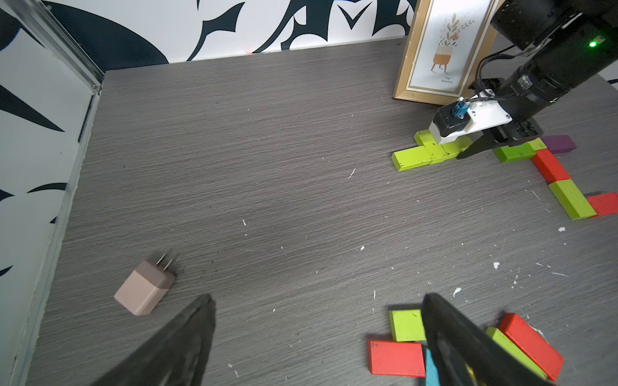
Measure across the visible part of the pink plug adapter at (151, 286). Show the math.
Physical size ≈ 4.6 cm
Opposite edges: (132, 271), (163, 296)
Size in pixels = sqrt((163 - 132)^2 + (296 - 271)^2) = 40 px
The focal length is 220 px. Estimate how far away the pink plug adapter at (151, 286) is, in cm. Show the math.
Distance = focal length * physical size / size in pixels = 220 * 4.6 / 40 = 25.3 cm
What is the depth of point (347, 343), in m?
0.26
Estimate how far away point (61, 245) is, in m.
0.30
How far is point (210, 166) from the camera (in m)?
0.36
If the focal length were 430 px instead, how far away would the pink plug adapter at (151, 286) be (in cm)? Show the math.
Distance = focal length * physical size / size in pixels = 430 * 4.6 / 40 = 49.4 cm
